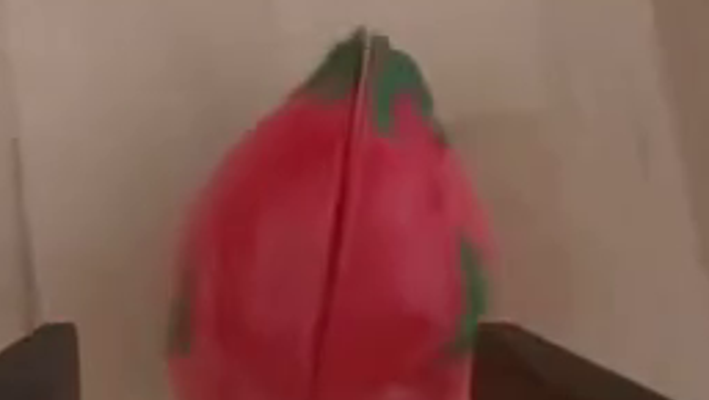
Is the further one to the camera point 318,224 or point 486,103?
point 486,103

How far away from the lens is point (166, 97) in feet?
0.520

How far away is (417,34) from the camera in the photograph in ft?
0.547

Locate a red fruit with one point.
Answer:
[329, 332]

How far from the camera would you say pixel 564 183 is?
0.173 m

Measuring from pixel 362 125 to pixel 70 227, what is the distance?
0.064 meters

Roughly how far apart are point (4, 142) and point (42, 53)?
17 millimetres

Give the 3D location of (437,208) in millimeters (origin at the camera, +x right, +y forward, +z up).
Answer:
(11, 124, -1)

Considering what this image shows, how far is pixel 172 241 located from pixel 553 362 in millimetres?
84

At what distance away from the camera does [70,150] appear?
15.6cm

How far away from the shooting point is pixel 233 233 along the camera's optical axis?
121 mm

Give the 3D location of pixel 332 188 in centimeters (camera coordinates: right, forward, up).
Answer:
(-0.3, 11.9, 0.1)

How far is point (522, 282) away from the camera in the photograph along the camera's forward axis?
0.173 meters

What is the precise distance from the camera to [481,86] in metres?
0.169

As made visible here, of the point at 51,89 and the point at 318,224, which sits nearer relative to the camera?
the point at 318,224

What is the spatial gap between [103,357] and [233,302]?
0.169 ft

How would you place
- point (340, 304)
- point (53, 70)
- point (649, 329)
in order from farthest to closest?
point (649, 329)
point (53, 70)
point (340, 304)

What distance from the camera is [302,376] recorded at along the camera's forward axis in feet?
0.386
